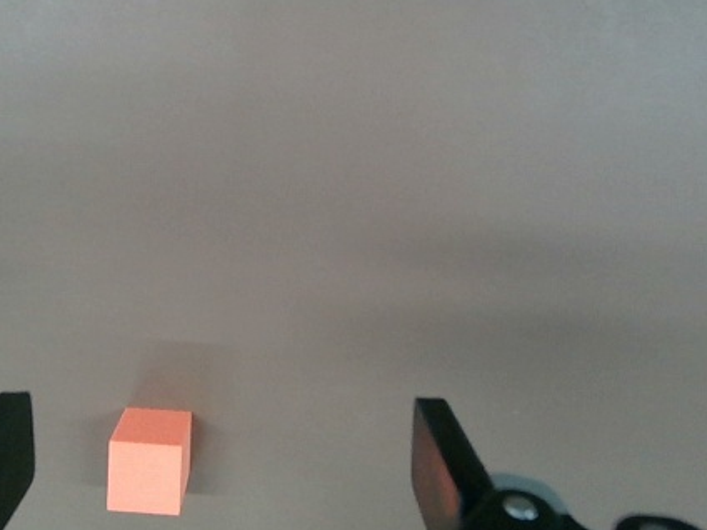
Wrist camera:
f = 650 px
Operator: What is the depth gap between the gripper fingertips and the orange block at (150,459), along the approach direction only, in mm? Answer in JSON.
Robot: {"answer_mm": 339}
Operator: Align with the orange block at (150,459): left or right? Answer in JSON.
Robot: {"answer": "left"}
